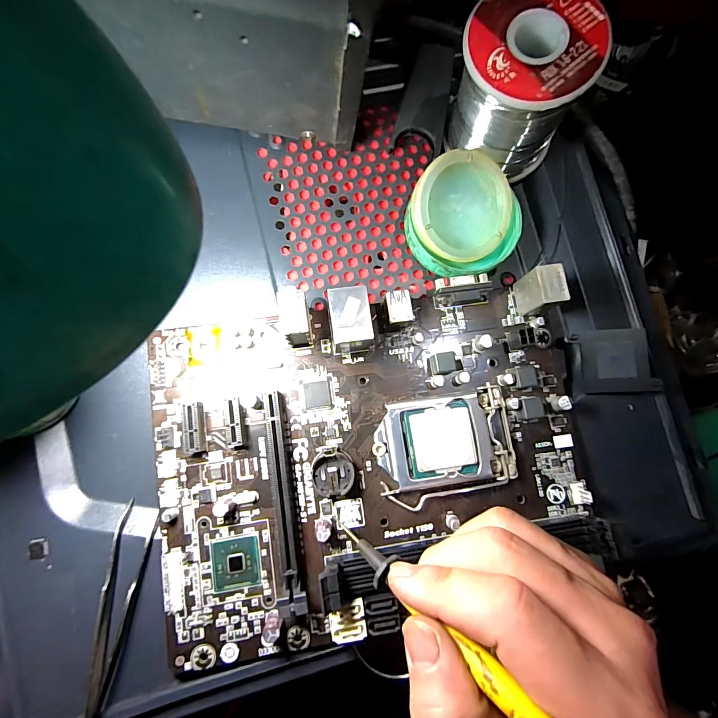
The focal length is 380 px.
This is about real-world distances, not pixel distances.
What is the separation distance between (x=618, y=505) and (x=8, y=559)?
0.313 m

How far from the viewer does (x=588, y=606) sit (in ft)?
0.423

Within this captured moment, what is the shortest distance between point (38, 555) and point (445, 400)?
21.6 centimetres

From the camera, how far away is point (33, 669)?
0.580 feet

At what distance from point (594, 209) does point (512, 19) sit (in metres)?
0.114

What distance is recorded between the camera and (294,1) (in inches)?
5.30

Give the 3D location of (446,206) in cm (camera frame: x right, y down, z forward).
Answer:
(5.0, -8.7, 21.6)

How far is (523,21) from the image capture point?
16.6 cm

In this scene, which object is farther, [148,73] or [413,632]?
[148,73]

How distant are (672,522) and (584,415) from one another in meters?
0.075

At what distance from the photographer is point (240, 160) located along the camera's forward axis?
22.0cm

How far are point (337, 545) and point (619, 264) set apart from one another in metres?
0.227

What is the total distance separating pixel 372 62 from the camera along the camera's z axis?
0.758 feet

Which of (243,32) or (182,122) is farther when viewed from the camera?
(182,122)

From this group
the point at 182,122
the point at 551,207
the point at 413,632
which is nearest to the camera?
the point at 413,632

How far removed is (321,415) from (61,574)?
0.487 feet

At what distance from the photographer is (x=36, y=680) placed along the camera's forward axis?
177 millimetres

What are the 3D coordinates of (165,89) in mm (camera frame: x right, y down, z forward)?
(-95, -132, 185)

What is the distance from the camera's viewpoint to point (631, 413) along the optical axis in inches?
8.67

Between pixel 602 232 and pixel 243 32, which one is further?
pixel 602 232

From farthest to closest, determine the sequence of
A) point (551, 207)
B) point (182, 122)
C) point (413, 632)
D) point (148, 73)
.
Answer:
point (551, 207), point (182, 122), point (148, 73), point (413, 632)

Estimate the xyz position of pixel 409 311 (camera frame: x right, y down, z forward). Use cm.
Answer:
(2.7, -2.5, 20.1)

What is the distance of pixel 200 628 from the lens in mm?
181
